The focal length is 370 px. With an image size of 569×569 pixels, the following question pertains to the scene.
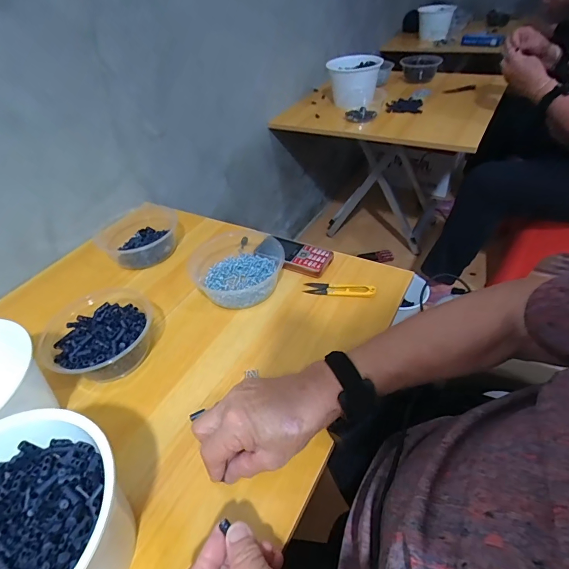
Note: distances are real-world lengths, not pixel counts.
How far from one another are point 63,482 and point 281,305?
1.091ft

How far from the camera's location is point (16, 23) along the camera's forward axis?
1.792 ft

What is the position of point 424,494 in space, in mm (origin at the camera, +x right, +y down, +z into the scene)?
(112, 169, 296)

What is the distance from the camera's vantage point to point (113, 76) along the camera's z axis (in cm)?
69.0

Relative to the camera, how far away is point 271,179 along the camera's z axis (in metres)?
1.303

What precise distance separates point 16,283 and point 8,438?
420 mm

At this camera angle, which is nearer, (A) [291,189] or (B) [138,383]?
(B) [138,383]

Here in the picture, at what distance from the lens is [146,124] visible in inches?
31.69

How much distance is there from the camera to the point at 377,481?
409 millimetres

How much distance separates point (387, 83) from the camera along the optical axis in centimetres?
125.0

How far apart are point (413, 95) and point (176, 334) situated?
1.079 meters

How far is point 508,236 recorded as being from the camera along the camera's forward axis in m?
1.064

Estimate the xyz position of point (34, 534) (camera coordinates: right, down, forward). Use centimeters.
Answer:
(-20.5, 20.4, 30.1)

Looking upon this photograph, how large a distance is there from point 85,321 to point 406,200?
1.586 m

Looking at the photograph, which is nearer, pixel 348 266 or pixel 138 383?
pixel 138 383

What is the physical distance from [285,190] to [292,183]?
1.71 inches

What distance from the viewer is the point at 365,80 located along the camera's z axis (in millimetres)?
1097

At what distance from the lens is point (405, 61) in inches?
50.85

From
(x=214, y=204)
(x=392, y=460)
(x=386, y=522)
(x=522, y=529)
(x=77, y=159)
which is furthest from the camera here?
(x=214, y=204)

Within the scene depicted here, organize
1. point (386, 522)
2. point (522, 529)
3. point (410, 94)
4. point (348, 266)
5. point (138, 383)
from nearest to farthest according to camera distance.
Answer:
point (522, 529), point (386, 522), point (138, 383), point (348, 266), point (410, 94)

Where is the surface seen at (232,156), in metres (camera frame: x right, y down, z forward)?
(-0.154, -0.379, 1.089)

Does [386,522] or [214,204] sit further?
[214,204]

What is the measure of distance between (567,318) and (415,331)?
0.120 metres
